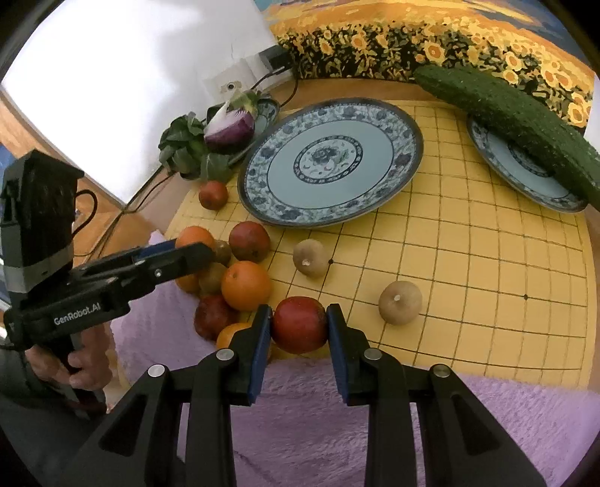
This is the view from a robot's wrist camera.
Which is at a greater distance from the camera, the orange at (193,237) or the yellow grid mat at (488,300)?
a. the yellow grid mat b. the orange

b.

the depth at the red apple at (299,324)?
a. 19 centimetres b. 33 centimetres c. 10 centimetres d. 6 centimetres

c.

How far back from the lens is pixel (272,411)?
a. 6 centimetres b. 12 centimetres c. 4 centimetres d. 8 centimetres

b.

what depth is pixel (465,157) at
a. 15 centimetres b. 27 centimetres c. 48 centimetres

a.

Guess how far pixel (177,170) is from the lens.
a. 27 centimetres b. 107 centimetres c. 53 centimetres

a.

Quick one: depth of pixel (407,246)?
a. 14 centimetres b. 29 centimetres

a.

Estimate the camera's range to pixel (354,215).
a. 49 centimetres b. 27 centimetres c. 14 centimetres

c.

